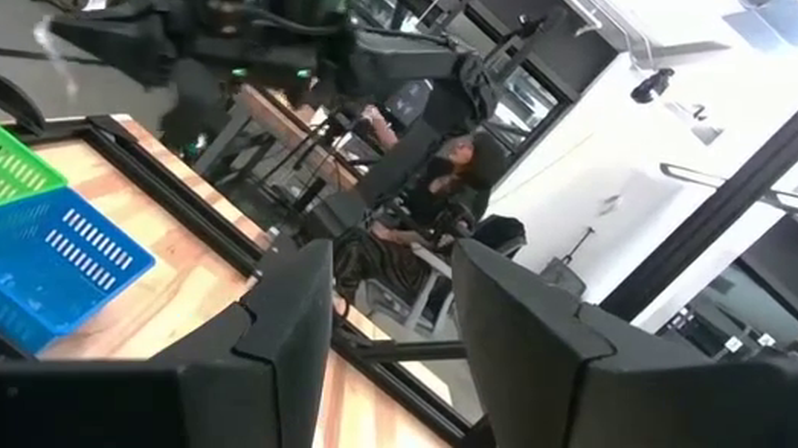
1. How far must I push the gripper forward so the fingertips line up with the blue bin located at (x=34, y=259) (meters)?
Still 0.290 meters.
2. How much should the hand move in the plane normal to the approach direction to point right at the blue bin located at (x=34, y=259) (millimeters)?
The gripper should go 295 millimeters to the left and 163 millimeters down.
